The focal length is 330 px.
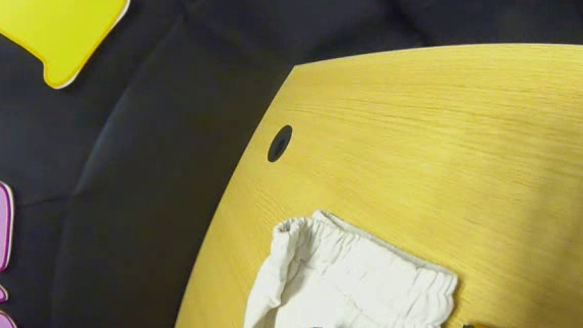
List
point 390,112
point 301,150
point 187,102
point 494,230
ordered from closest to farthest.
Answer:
point 494,230 → point 390,112 → point 301,150 → point 187,102

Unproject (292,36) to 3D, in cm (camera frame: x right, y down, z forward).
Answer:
(-1.1, -25.7, 54.3)

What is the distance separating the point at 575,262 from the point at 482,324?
0.06 meters

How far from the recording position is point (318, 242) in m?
0.22

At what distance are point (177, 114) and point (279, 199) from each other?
0.812 ft

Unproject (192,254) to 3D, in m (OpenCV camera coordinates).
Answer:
(-0.179, 0.167, 0.529)

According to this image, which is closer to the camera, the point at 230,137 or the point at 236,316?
the point at 236,316

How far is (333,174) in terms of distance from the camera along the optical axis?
28.2 centimetres

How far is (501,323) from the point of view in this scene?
10.6cm

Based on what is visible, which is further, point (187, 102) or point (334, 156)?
point (187, 102)

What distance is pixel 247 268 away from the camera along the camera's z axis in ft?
1.08

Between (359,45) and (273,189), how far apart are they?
361 millimetres

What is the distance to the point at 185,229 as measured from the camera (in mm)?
516

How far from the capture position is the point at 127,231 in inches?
17.85

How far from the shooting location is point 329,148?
1.021 ft

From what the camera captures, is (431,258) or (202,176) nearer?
(431,258)

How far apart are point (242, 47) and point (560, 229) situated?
523 millimetres

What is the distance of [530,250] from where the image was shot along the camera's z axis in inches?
4.46

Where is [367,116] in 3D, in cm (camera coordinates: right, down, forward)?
(6.8, -4.9, 28.7)

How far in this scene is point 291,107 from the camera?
0.46m

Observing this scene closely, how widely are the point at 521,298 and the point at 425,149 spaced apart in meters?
0.13

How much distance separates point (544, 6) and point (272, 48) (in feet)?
1.45

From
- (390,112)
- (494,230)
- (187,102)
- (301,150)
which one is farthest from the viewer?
(187,102)
